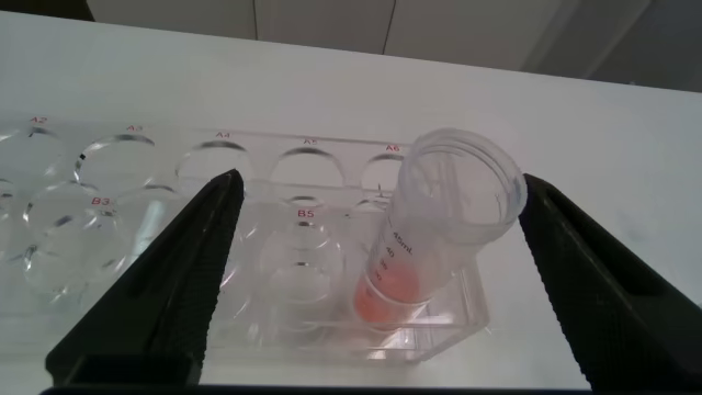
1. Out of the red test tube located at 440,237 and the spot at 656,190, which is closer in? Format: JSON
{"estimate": "red test tube located at 440,237"}
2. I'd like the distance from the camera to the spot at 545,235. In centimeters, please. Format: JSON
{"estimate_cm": 10.0}
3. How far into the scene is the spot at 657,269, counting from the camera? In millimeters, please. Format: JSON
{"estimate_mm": 219}
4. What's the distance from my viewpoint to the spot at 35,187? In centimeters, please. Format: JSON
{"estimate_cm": 12.4}
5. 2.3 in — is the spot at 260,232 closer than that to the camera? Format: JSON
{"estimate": false}
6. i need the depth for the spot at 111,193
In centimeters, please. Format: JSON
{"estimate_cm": 12.7}
